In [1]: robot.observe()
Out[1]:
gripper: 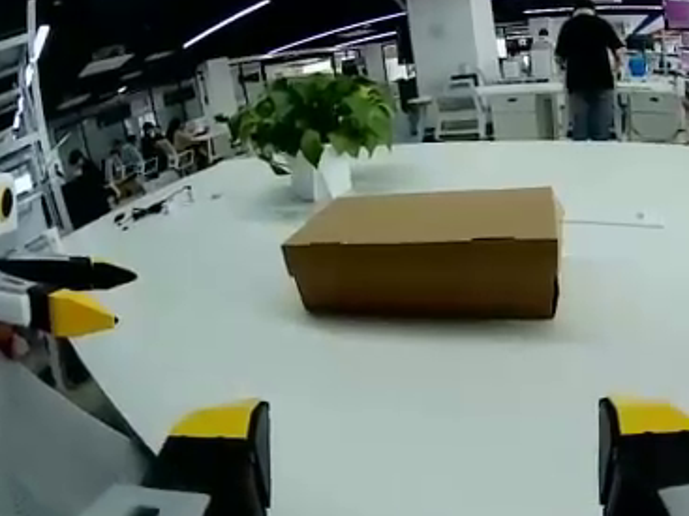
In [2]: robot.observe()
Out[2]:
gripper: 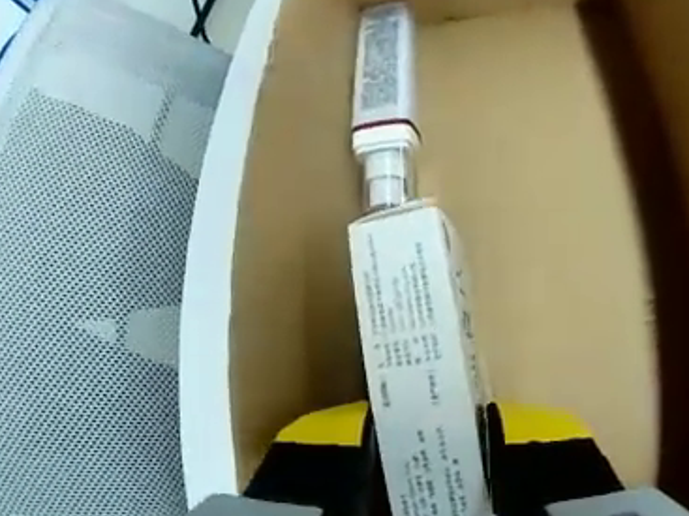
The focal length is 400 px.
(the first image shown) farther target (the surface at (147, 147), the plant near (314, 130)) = The surface at (147, 147)
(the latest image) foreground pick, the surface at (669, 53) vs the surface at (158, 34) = The surface at (669, 53)
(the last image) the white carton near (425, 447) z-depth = 90 millimeters
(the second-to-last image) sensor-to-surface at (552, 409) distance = 258 millimeters
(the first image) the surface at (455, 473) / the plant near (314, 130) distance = 708 millimeters
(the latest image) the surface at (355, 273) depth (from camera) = 114 millimeters
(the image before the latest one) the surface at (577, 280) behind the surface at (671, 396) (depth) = 181 millimeters
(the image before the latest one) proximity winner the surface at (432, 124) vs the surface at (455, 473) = The surface at (455, 473)
